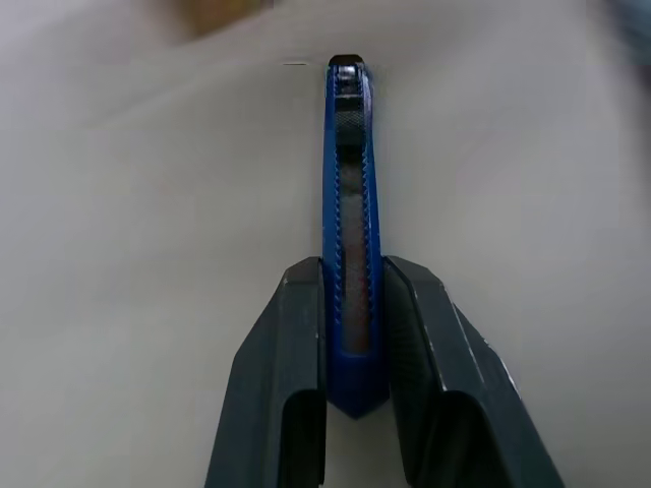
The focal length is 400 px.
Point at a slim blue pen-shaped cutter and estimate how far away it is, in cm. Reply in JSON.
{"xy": [358, 385], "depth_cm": 8.2}
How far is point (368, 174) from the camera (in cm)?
11.1
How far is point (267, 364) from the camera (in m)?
0.064
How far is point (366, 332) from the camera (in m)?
0.085
